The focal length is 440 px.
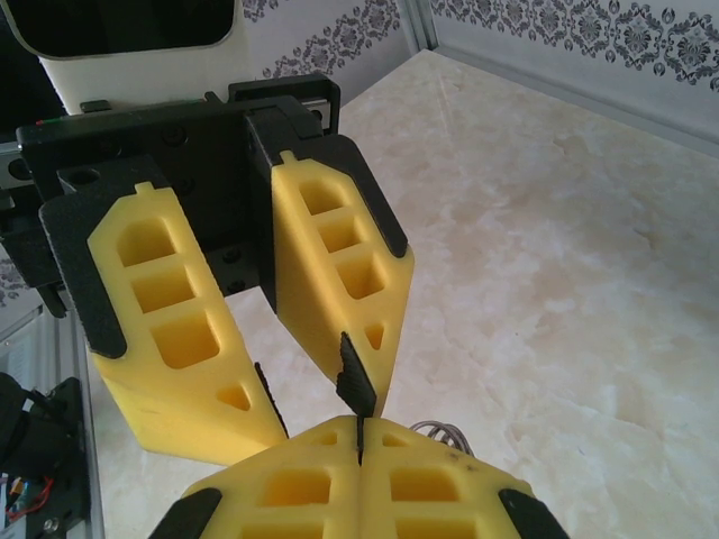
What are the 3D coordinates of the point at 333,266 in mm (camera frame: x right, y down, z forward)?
(-6, -2, 102)

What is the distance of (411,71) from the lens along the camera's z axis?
2.382 feet

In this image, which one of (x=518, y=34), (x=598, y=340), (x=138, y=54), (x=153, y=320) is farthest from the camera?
(x=518, y=34)

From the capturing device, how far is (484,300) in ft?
1.411

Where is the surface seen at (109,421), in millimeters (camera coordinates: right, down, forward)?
(-297, 175, 520)

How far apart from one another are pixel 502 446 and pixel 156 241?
0.330 meters

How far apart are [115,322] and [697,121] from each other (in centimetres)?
58.0

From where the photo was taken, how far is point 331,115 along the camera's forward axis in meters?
0.148

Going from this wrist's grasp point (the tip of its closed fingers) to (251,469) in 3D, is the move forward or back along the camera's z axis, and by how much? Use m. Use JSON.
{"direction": "back", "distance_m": 0.024}

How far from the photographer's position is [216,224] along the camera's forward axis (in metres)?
0.136

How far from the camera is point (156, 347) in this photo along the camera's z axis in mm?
84

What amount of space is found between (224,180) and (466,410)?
0.315 meters

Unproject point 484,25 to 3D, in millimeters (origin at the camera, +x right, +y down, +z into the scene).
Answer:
(185, -369, 649)

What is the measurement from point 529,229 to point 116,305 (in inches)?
17.28

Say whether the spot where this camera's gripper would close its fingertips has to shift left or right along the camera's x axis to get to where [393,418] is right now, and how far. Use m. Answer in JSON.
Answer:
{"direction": "right", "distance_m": 0.030}

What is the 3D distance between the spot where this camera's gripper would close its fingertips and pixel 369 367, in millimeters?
16

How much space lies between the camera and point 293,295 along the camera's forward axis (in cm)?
12.2

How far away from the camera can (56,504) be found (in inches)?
18.29

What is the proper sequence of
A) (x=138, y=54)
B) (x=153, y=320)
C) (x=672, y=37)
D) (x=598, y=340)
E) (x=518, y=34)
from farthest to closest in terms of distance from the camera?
(x=518, y=34) → (x=672, y=37) → (x=598, y=340) → (x=138, y=54) → (x=153, y=320)

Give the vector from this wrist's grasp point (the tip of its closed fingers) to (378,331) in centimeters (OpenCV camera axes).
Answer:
(0.3, -2.2, 0.6)

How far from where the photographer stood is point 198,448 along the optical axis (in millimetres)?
90

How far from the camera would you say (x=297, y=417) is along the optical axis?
1.417 feet

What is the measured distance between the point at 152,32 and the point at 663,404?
385 mm

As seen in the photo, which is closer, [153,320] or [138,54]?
[153,320]

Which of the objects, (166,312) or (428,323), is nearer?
(166,312)

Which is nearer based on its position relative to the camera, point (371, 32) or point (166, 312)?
point (166, 312)

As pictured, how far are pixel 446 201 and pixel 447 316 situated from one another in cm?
15.8
